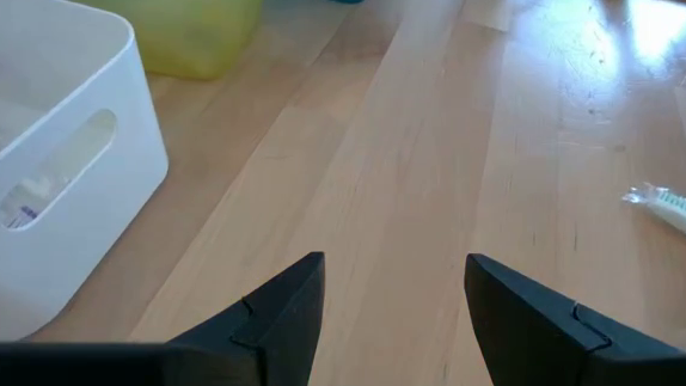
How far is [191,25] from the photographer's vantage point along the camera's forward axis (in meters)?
0.249

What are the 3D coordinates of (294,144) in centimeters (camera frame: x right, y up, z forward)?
(-3.1, 3.1, 25.0)

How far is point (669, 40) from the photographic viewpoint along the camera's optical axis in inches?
14.25

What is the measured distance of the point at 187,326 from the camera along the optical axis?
0.177m

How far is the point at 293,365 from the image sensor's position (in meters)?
0.075

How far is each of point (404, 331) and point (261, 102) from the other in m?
0.180

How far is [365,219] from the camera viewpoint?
218 millimetres

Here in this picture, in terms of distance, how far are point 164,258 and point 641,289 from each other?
0.825ft

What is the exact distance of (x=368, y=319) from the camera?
18.3 cm

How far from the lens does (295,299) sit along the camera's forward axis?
0.247 feet

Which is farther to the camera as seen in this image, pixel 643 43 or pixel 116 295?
pixel 643 43

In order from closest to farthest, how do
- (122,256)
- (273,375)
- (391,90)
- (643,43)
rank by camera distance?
(273,375)
(122,256)
(391,90)
(643,43)

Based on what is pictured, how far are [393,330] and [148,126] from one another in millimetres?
156

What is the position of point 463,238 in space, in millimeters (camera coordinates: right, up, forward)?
(67, -25, 214)

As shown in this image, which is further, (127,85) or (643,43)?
(643,43)

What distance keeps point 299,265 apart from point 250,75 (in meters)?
0.227

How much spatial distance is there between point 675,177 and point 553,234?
11.4 centimetres

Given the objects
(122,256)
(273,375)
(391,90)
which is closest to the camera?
(273,375)

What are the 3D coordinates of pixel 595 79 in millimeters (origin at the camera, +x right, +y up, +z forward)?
(211, 95, 314)

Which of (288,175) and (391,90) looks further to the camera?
(391,90)

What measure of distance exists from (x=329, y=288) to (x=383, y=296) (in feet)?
0.089

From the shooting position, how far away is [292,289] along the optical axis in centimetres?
8.0

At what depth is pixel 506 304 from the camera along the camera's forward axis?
0.262 ft
